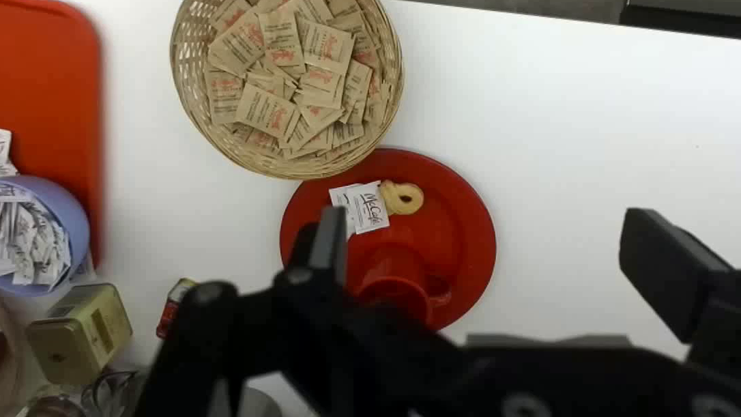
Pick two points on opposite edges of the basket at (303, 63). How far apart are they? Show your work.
Actual span: about 22.0 cm
Opposite edges: (174, 80), (400, 51)
Apparent span = sqrt((400 - 174)^2 + (80 - 51)^2) = 228 px
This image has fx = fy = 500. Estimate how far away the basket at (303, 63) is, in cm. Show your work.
Distance = focal length * actual span / apparent span = 500 * 22.0 / 228 = 48.2 cm
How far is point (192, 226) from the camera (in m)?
0.632
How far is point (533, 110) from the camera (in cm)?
55.0
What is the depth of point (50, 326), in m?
0.598
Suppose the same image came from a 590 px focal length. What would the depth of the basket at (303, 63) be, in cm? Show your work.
Distance = focal length * actual span / apparent span = 590 * 22.0 / 228 = 56.9 cm
